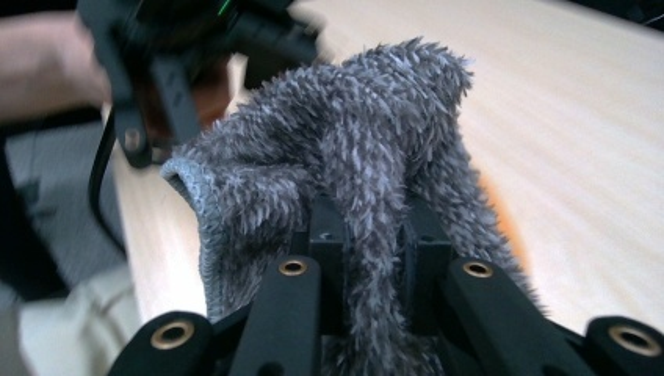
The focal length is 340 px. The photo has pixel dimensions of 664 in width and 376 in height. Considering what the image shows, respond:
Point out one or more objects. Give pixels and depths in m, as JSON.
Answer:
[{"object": "grey fuzzy cloth", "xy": [353, 148], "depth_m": 0.085}]

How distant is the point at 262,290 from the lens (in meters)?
0.062

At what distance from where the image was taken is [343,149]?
0.086 meters

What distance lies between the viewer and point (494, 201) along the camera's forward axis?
24.8 centimetres

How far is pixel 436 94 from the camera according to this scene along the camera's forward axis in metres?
0.090

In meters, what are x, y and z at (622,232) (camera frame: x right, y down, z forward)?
(0.193, 0.030, 0.224)

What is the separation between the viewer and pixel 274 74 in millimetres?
181

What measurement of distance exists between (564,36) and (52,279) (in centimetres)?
69.7

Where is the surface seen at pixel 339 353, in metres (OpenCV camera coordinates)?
(0.002, 0.037, 0.077)

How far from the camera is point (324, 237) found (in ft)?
0.243

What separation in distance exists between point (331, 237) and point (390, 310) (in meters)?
0.021

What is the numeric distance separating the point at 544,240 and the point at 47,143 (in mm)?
1803

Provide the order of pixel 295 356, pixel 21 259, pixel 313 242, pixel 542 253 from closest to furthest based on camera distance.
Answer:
pixel 295 356, pixel 313 242, pixel 542 253, pixel 21 259

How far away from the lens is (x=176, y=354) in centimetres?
5.2

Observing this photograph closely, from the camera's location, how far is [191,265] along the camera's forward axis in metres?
0.224

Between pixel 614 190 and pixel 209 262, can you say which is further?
pixel 614 190

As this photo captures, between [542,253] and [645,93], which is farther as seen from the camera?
[645,93]

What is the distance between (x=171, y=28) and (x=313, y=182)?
107mm
